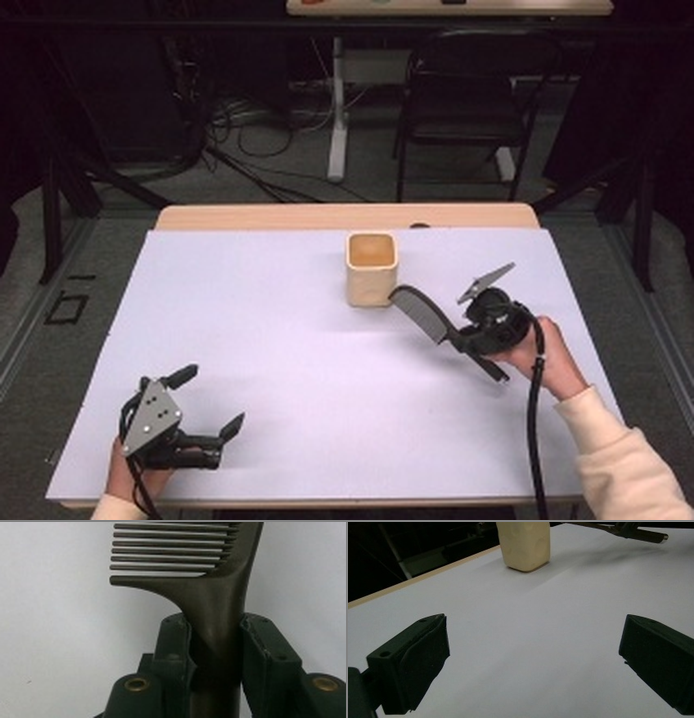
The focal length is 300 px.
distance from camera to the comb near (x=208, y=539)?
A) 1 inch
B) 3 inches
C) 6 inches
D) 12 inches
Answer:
B
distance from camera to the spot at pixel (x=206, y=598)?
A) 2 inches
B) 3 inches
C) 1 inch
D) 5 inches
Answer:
B
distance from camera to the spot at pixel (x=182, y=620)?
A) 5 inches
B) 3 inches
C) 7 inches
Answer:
B
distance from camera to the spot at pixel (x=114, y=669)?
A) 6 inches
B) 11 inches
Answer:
A
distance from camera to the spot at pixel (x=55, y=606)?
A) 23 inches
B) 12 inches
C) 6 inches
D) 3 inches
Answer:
C
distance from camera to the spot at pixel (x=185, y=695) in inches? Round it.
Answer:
3 inches
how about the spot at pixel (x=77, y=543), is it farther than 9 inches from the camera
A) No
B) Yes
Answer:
A
